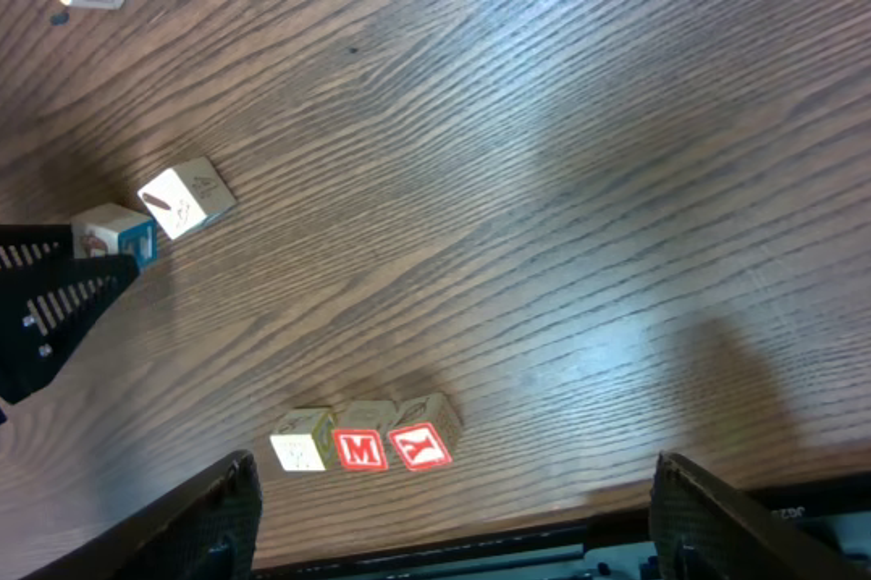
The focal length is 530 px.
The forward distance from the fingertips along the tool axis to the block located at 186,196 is 19.2 cm.
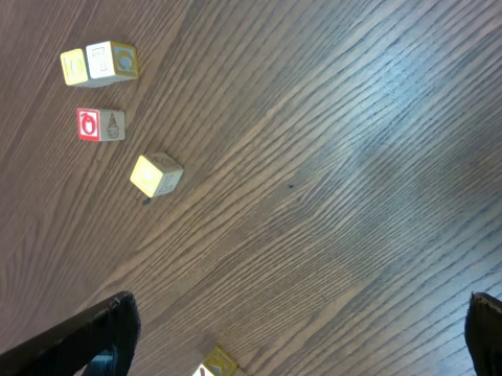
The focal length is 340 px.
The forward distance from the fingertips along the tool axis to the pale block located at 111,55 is 25.2 cm.
